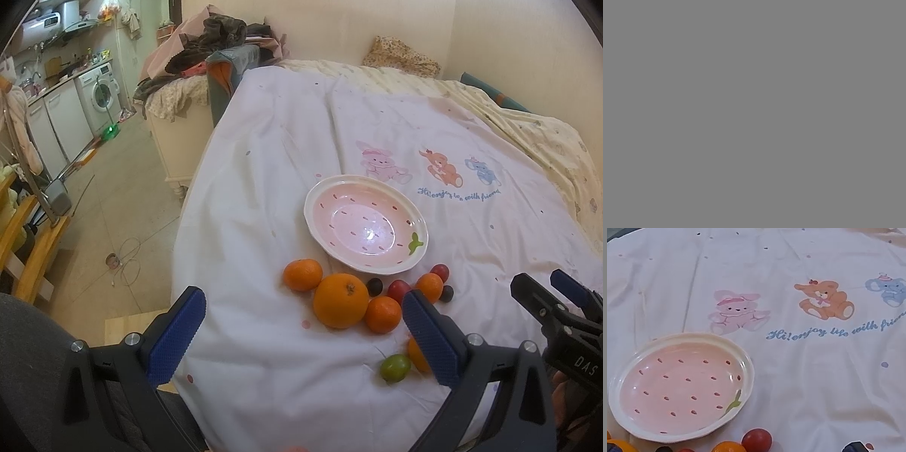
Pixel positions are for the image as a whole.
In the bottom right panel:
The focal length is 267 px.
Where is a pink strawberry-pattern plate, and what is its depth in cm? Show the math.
Location: (623, 394)
Endpoints: (608, 403), (754, 372)
Apparent span = √((754 - 608)² + (403 - 372)²) = 149 px
Physical span ≈ 19.9 cm
Distance from the camera = focal length · physical span / apparent span = 267 · 19.9 / 149 = 35.7 cm
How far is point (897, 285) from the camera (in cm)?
46.5
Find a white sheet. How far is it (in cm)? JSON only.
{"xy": [873, 407], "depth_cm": 28.5}
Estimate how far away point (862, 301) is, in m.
0.45
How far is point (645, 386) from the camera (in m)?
0.38
